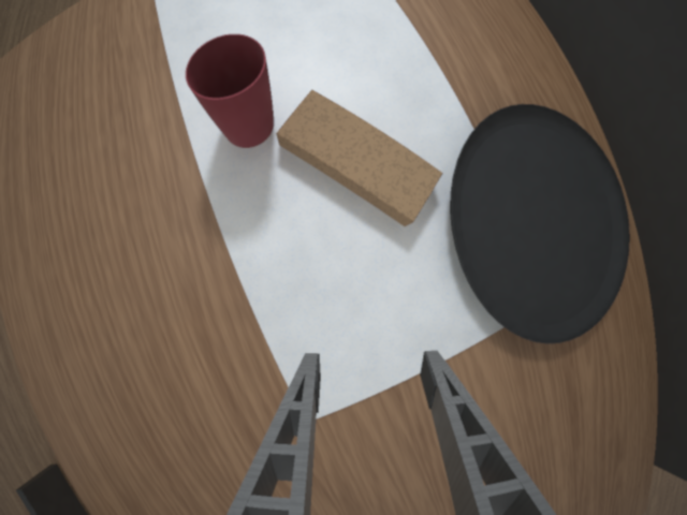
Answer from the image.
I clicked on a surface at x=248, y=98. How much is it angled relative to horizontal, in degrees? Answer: around 89°
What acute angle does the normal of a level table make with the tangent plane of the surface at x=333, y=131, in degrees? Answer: around 90°
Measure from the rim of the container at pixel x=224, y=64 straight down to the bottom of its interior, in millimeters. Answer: around 104 mm
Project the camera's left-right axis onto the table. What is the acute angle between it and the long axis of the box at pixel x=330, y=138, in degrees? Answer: around 33°
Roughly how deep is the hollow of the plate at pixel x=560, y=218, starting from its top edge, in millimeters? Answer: around 18 mm
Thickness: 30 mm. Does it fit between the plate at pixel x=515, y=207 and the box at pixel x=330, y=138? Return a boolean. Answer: false
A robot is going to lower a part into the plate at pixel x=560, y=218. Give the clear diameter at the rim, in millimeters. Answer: around 278 mm
